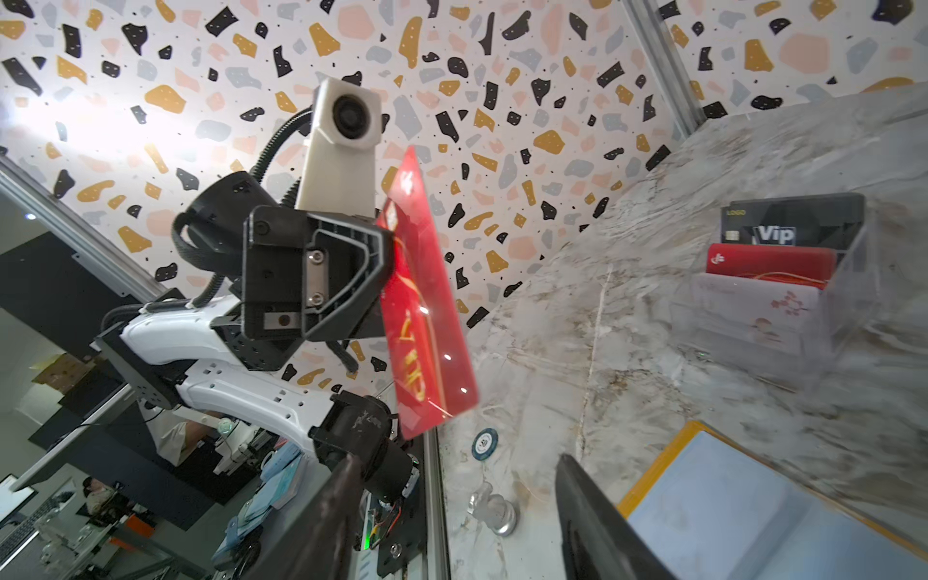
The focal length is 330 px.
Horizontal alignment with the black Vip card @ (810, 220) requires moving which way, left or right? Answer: right
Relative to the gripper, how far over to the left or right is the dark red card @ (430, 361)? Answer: left: 0.7 centimeters
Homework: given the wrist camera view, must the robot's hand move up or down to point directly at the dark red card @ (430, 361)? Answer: up
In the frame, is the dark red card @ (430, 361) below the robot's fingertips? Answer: no
